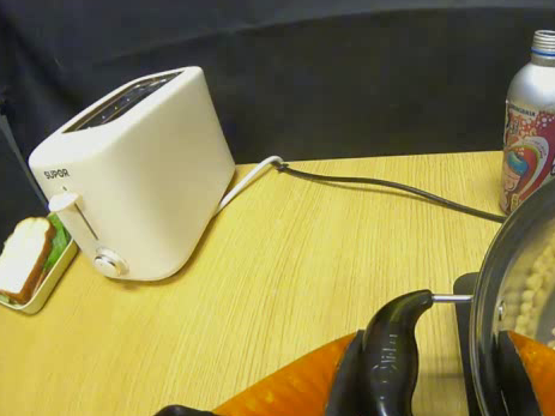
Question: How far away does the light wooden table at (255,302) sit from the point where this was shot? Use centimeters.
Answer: 31.7 centimetres

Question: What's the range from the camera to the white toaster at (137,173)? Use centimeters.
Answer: 31.2 centimetres

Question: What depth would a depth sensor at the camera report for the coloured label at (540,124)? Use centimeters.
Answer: 22.3 centimetres

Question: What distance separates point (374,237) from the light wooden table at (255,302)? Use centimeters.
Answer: 12.5 centimetres

